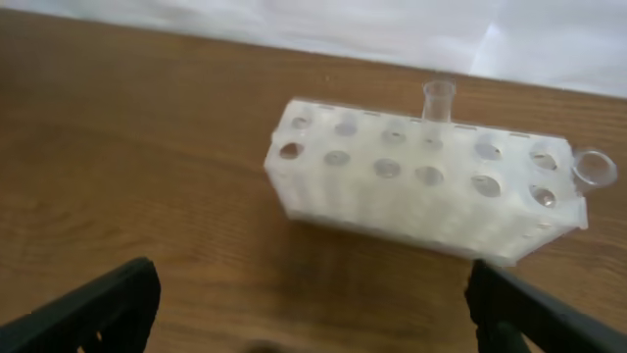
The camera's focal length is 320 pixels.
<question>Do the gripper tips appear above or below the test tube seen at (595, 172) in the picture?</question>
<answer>The gripper tips appear below the test tube seen at (595, 172) in the picture.</answer>
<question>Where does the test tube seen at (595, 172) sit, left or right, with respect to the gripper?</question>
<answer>Should be right.</answer>
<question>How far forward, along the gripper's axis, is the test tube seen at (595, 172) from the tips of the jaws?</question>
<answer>I'd say 17.9 cm.</answer>
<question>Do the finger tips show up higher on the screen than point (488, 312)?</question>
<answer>Yes.</answer>
